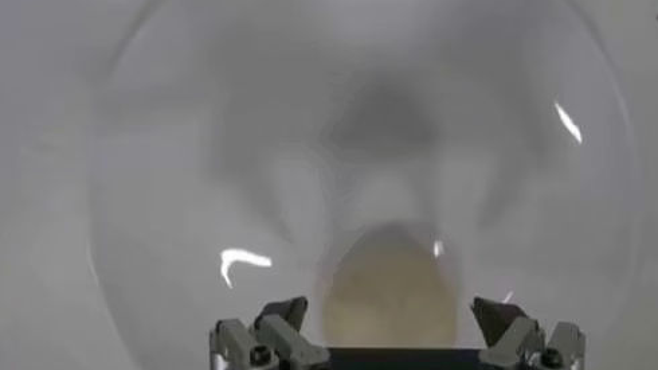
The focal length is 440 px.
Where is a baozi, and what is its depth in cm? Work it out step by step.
Position in the image: (388, 289)
Endpoints: (329, 288), (451, 288)
Size in pixels = 451 - 329 = 122 px
True size ~ 7.8 cm
Distance from the camera = focal length * true size / size in pixels = 440 * 7.8 / 122 = 28.1 cm
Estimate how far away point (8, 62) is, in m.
0.251
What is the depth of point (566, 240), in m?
0.279
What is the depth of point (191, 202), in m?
0.259
